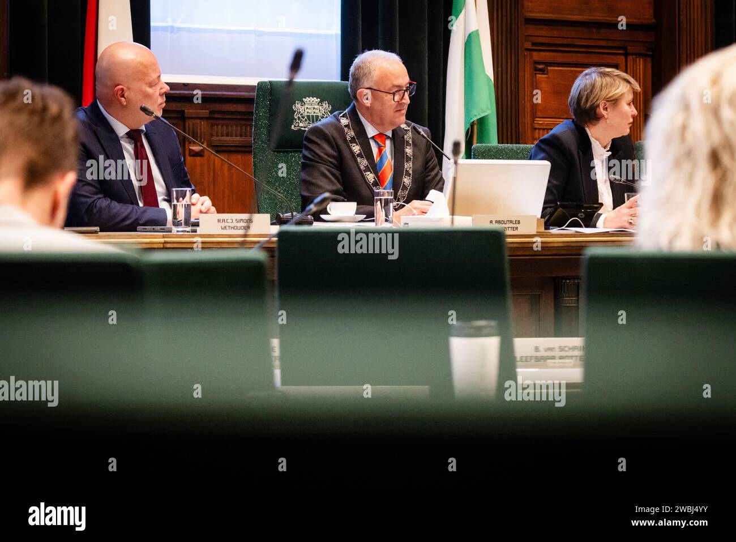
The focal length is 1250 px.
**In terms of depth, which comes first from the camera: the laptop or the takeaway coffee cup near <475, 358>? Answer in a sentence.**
Of the laptop and the takeaway coffee cup near <475, 358>, the shallower in depth is the takeaway coffee cup.

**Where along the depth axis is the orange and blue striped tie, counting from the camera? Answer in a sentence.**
In camera coordinates, the orange and blue striped tie has a depth of 4.29 m.

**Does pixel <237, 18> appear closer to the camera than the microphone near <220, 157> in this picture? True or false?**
False

